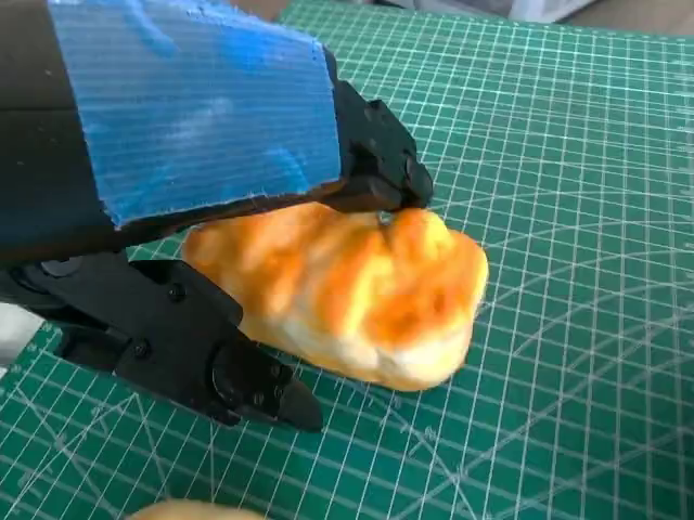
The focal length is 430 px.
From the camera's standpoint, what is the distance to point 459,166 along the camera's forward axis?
0.208 meters

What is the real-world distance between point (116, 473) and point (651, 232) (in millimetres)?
229

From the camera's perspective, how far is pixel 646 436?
13.8 cm

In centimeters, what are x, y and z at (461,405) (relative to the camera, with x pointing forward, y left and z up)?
(14.9, -4.1, -5.0)

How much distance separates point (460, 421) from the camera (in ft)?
0.480

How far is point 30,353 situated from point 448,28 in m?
0.288

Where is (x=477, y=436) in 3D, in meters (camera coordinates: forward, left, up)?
(0.143, -0.045, -0.059)

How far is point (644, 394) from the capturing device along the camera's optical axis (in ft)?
0.476

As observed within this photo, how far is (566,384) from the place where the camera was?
0.149 meters

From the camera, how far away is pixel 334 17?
0.288 meters

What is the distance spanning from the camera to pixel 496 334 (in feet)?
0.530

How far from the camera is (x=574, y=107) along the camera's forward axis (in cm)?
22.1

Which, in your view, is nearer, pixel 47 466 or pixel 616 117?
pixel 47 466

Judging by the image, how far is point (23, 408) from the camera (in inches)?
6.47

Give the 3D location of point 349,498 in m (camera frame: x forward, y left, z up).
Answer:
(0.137, -0.001, -0.077)

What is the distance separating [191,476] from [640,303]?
0.177m

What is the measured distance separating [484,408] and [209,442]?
0.320 feet

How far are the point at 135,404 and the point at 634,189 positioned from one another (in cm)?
23.1

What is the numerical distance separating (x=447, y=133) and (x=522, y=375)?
12.7 centimetres

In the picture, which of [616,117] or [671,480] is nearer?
[671,480]

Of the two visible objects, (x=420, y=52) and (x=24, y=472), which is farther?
(x=420, y=52)
